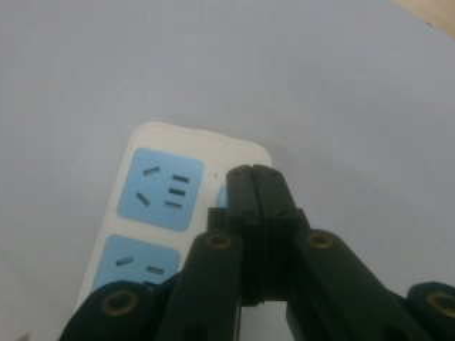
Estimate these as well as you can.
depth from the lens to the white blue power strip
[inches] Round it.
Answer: around 6 inches
